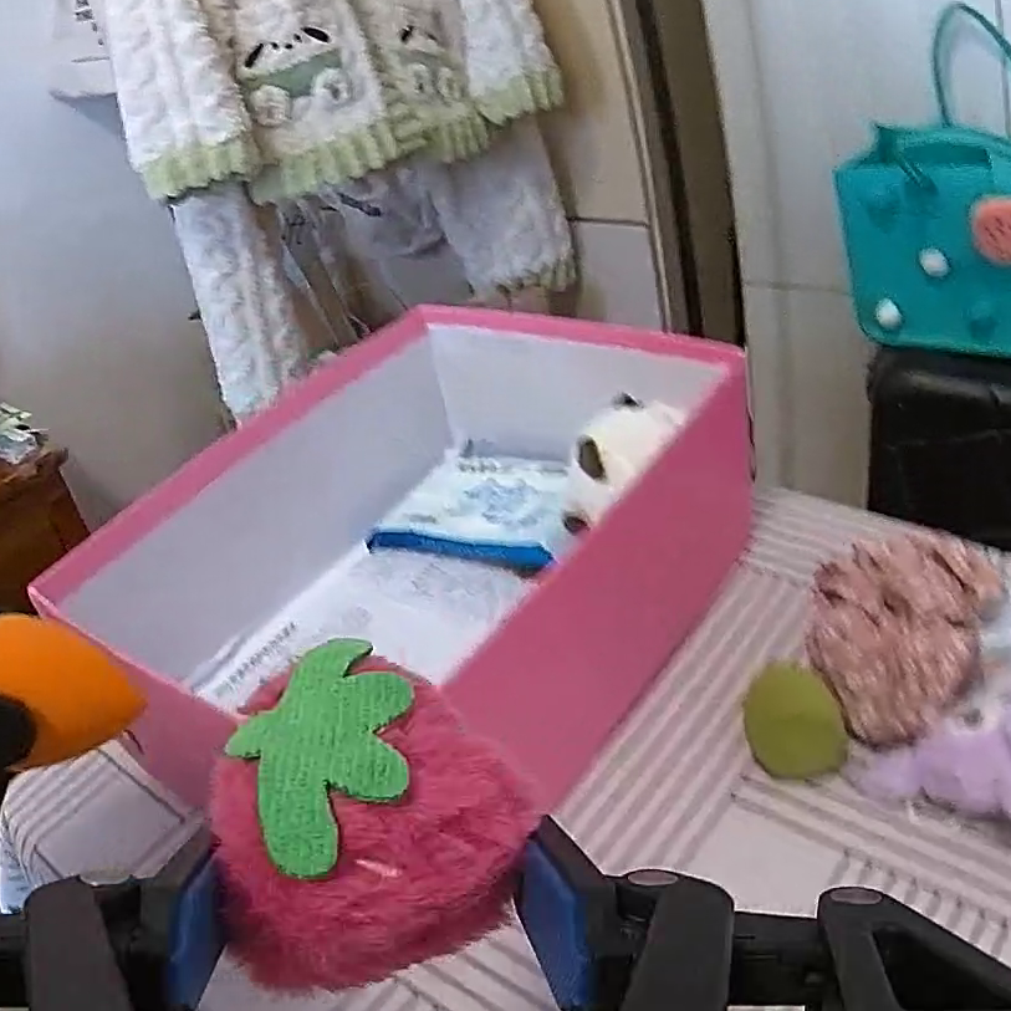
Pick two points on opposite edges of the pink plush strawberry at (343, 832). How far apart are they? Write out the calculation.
Physical size ≈ 4.9 cm
Opposite edges: (240, 718), (453, 953)
Size in pixels = √((453 − 240)² + (953 − 718)²) = 317 px
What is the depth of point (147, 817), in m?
0.423
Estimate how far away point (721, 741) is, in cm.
37.1
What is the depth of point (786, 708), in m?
0.335
